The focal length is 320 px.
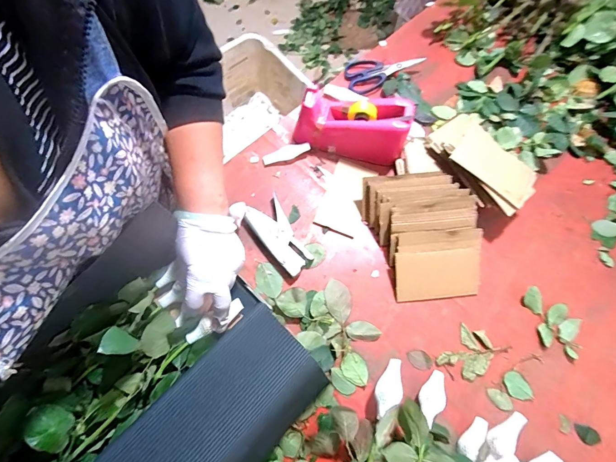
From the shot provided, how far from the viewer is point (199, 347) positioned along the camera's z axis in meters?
0.434

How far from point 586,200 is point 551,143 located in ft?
0.403

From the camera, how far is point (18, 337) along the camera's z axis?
25.5cm

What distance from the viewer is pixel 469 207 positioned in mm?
536

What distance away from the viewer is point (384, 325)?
1.723 feet

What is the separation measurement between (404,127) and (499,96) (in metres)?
0.294

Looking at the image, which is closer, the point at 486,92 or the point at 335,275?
the point at 335,275

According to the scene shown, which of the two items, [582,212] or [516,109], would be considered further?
[516,109]

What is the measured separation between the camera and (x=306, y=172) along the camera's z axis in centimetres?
61.0

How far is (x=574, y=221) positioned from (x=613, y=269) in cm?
9.6

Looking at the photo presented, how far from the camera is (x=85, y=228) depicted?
259mm

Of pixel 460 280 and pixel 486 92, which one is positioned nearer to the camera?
pixel 460 280

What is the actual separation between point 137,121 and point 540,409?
25.77 inches

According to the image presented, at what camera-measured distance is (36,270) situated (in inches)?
9.97

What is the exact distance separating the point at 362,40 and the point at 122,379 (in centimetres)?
185.5

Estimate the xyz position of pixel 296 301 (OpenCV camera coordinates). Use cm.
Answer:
(-1.8, 11.3, 52.5)

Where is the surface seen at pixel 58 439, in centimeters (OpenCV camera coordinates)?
(-27.2, 22.6, 36.0)

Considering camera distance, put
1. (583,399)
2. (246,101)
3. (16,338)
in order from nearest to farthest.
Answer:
(16,338)
(583,399)
(246,101)

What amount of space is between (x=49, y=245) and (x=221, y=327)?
0.791 ft

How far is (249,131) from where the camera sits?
155.3 cm

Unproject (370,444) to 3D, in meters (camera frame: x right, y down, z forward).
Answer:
(0.080, 0.271, 0.420)

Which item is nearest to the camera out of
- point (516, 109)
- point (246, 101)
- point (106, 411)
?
point (106, 411)

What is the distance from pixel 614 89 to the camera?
642mm
